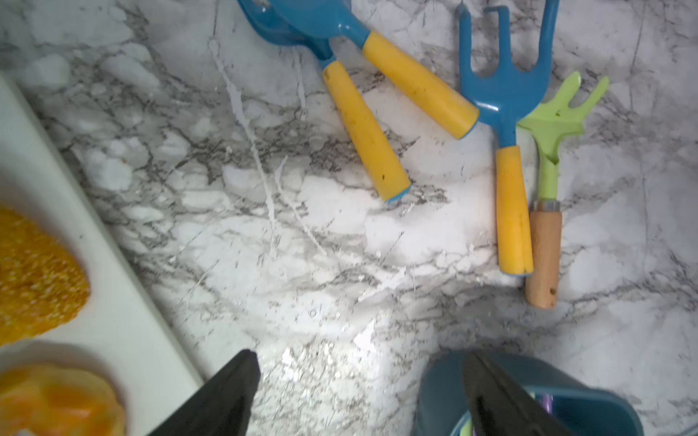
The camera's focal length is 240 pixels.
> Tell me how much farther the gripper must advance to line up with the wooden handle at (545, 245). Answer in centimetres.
11.2
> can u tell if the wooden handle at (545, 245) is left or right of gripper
right
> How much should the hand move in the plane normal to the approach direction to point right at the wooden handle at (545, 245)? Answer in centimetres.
right: 15.8 / down: 2.0
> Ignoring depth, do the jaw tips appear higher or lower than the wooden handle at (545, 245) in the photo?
lower
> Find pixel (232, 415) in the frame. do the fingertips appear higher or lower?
higher
